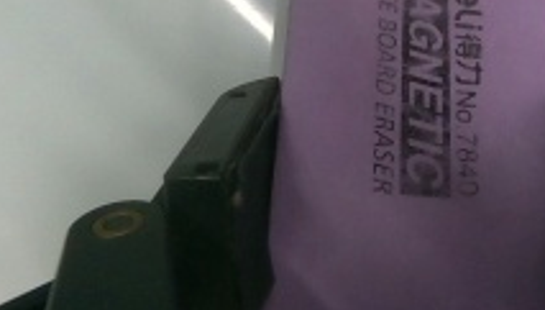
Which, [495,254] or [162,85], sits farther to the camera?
[162,85]

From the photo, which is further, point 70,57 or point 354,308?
point 70,57

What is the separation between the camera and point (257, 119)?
0.081 metres

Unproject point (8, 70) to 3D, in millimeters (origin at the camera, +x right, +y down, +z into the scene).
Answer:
(-51, -17, 118)

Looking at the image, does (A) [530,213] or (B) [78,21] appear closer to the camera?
(A) [530,213]

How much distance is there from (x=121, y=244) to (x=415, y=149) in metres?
0.041

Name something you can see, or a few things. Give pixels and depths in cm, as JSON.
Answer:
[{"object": "purple eraser", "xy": [423, 134], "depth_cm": 8.0}]

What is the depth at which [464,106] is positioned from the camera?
0.263 feet

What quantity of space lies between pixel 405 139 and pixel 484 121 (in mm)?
13

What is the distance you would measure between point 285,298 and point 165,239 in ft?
0.071

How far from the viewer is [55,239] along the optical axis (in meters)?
0.111

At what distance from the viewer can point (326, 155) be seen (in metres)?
0.081

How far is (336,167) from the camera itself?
0.081 m

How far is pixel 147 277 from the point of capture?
6.0 centimetres

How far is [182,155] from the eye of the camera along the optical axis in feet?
0.244

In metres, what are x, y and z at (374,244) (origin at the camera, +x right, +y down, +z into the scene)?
(0.015, 0.013, 0.079)

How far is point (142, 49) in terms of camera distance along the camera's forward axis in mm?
121

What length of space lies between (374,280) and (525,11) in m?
0.048
